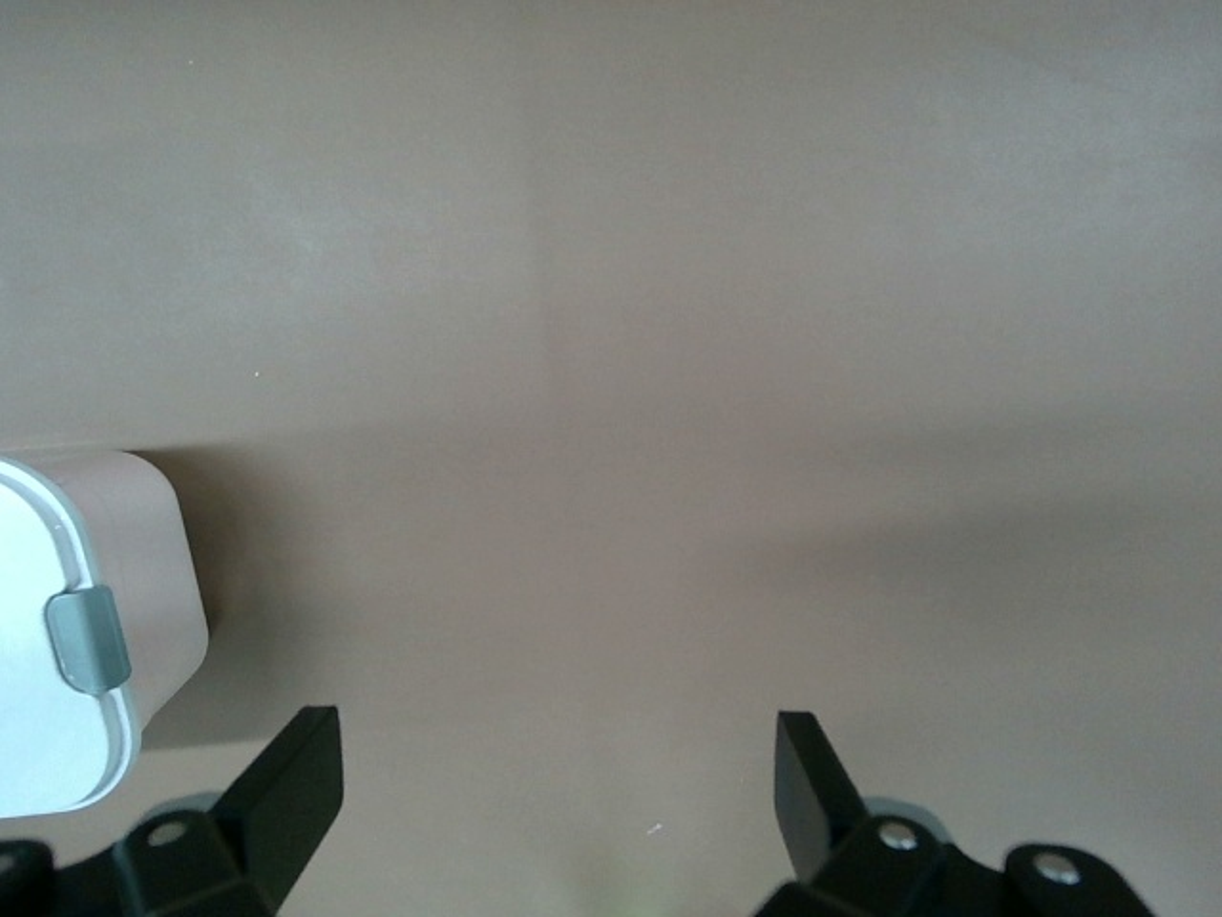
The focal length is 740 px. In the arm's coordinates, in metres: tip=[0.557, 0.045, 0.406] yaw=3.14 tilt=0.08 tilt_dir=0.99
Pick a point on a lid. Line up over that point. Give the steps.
Lid: pixel (69, 734)
Where the gripper would land: (618, 443)
Error right in the image: about -0.335 m
Error up in the image: about -0.153 m
Image right, in the arm's axes = (cos(yaw), sin(yaw)) = (cos(3.14), sin(3.14)) = (-1.000, 0.002)
Image up, in the arm's axes = (-sin(yaw), cos(yaw)) = (-0.002, -1.000)
Move = error right * image right + error up * image up = -0.335 * (-1.000, 0.002) + (-0.153) * (-0.002, -1.000) = (0.335, 0.152) m
Target = tip + move = (0.557, 0.045) + (0.335, 0.152) = (0.892, 0.197) m
Distance to move = sqrt(0.335^2 + 0.152^2) = 0.368 m
Lined up before moving (within 0.02 m)? 0.368 >= 0.02, so no
